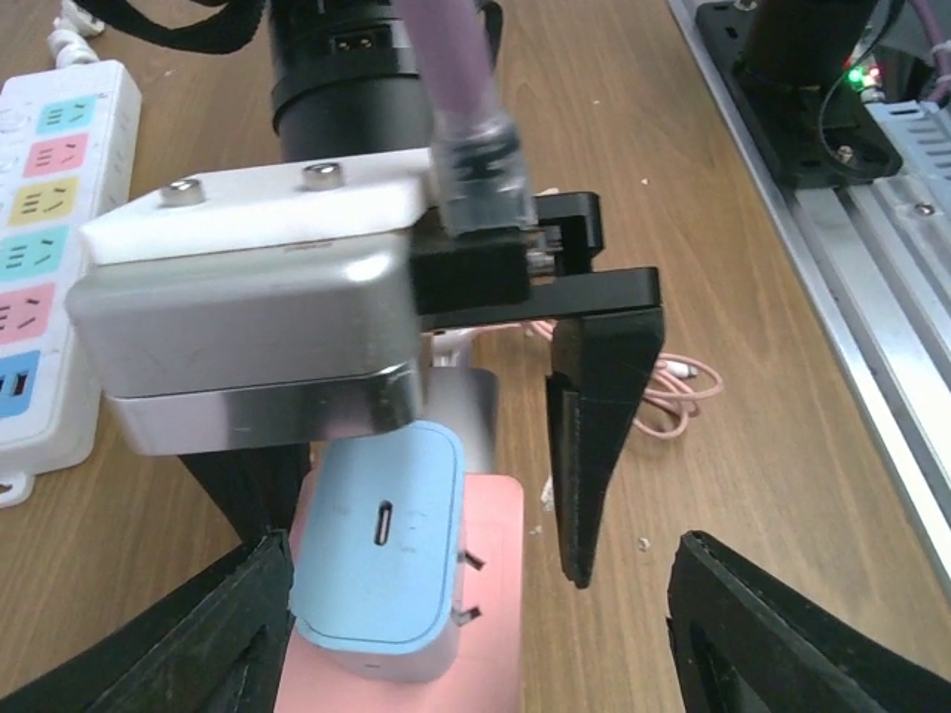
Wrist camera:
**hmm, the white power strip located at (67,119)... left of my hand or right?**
left

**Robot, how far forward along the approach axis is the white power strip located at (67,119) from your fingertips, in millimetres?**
320

